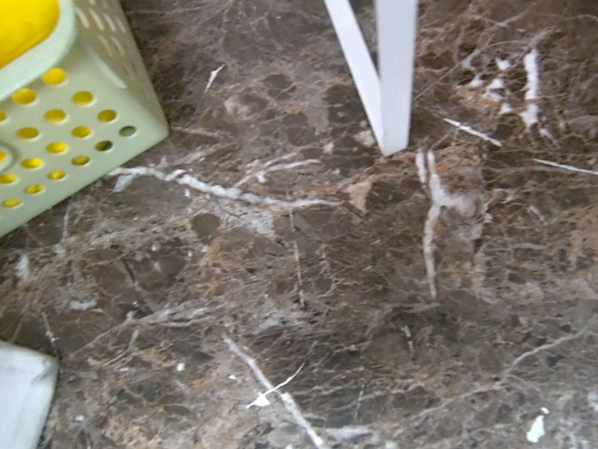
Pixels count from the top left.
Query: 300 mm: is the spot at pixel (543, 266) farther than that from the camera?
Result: No
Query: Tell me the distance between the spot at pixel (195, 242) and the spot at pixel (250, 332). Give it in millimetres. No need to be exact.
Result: 56
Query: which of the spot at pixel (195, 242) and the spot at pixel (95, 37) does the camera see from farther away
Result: spot at pixel (195, 242)
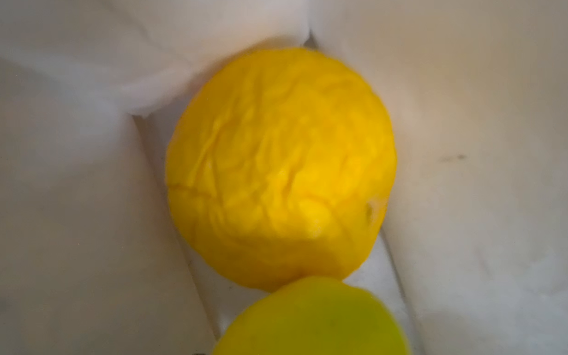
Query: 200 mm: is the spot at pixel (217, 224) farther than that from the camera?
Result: No
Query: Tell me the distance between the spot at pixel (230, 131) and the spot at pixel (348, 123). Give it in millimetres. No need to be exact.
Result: 29
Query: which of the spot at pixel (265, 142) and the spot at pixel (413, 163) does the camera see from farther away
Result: spot at pixel (413, 163)
